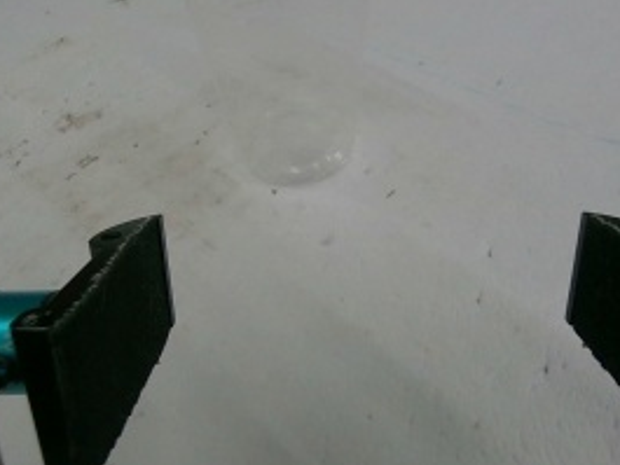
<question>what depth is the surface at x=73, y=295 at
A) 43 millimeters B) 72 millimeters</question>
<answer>B) 72 millimeters</answer>
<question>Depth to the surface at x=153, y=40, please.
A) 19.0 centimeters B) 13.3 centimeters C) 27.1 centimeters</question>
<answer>C) 27.1 centimeters</answer>
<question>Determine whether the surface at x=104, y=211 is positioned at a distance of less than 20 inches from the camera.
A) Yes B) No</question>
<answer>A) Yes</answer>
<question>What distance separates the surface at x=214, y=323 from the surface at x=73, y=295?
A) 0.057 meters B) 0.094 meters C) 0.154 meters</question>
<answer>B) 0.094 meters</answer>
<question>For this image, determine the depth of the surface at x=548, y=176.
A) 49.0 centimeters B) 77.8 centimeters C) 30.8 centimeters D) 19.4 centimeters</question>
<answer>D) 19.4 centimeters</answer>
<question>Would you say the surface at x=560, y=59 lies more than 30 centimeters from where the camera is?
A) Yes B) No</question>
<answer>B) No</answer>
